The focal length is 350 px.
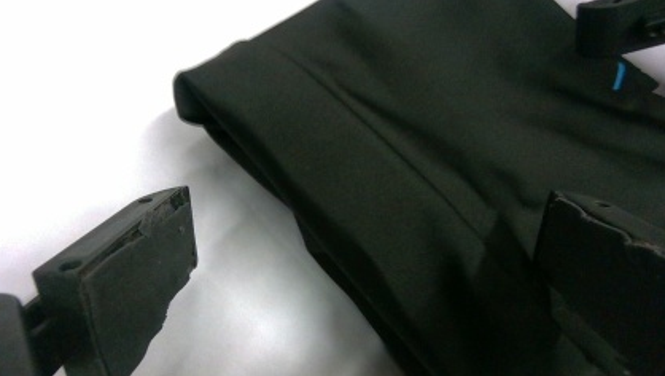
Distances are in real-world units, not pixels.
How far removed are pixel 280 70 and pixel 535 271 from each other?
0.09 metres

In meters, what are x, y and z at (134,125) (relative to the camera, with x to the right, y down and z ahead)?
(-0.069, -0.022, 0.120)

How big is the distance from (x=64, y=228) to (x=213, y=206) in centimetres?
4.3

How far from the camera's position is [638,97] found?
17.7 cm

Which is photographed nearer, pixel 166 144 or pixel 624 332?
pixel 624 332

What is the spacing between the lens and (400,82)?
0.457 ft

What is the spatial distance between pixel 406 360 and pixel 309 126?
0.232 feet

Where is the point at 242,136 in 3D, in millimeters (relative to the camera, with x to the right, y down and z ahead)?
(-23, -13, 90)

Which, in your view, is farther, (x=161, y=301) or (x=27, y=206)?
(x=27, y=206)

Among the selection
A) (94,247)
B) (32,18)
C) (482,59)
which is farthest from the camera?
(482,59)

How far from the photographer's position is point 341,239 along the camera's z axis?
0.280 feet

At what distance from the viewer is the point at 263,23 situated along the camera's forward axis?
6.09 inches

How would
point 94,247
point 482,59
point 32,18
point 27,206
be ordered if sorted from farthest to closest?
point 482,59 > point 32,18 > point 27,206 > point 94,247

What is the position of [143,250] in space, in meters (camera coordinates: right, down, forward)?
(-0.038, 0.013, 0.069)

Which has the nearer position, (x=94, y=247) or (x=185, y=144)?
(x=94, y=247)

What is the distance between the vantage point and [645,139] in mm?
168

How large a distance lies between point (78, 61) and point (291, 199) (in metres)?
0.10

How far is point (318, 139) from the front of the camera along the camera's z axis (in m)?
0.09

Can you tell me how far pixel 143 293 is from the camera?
0.07 m

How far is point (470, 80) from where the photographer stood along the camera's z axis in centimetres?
16.1

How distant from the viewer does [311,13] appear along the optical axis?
0.13m
